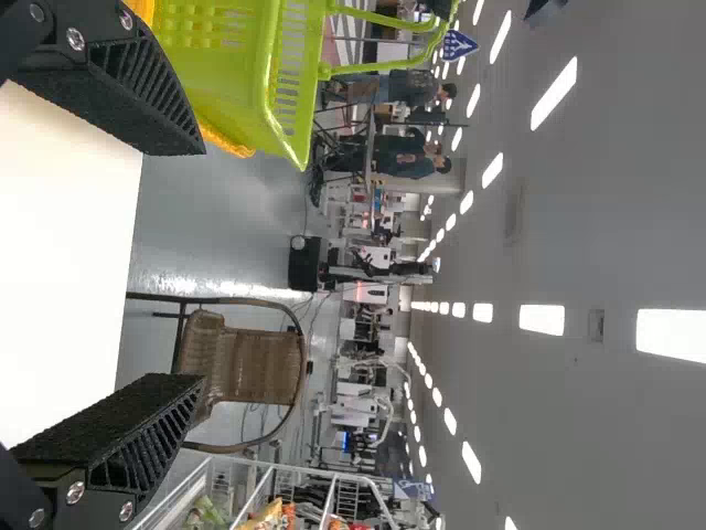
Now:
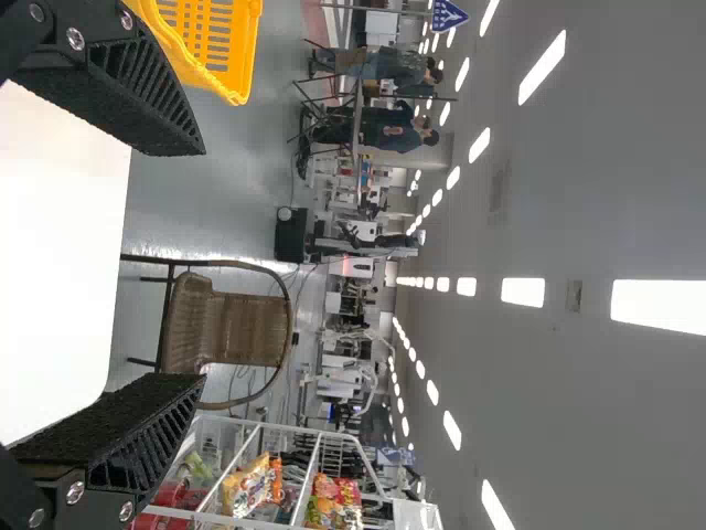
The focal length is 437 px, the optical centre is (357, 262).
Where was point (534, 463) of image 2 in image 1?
[559, 500]
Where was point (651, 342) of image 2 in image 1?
[681, 376]
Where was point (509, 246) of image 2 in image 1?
[525, 272]
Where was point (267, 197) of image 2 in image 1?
[281, 227]
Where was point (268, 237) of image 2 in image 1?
[282, 267]
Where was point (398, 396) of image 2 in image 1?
[415, 424]
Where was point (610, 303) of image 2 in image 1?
[635, 333]
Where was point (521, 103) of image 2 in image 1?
[533, 129]
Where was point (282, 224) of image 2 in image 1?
[296, 253]
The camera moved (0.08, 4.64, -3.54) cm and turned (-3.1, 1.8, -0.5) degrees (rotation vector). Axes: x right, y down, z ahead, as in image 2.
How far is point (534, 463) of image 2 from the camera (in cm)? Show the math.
Same point in image 1: (559, 500)
Lens distortion: small
Without the rotation = (559, 500) rotated by (3.1, -1.8, 0.5) degrees = (535, 469)
Shift in y = 469 - 463 = 6 px, too small to triangulate
Estimated depth ≈ 393.7 cm
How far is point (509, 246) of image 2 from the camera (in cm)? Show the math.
Same point in image 1: (525, 272)
Lens distortion: small
Without the rotation = (525, 272) rotated by (3.1, -1.8, 0.5) degrees = (509, 250)
Shift in y = 250 - 246 = 4 px, too small to triangulate
Estimated depth ≈ 508.1 cm
